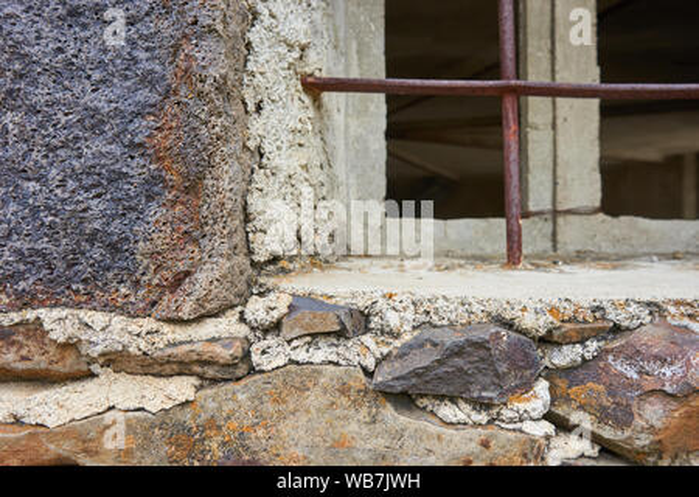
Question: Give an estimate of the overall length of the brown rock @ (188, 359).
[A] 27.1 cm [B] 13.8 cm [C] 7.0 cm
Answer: B

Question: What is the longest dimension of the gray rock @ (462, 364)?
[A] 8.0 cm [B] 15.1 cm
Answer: B

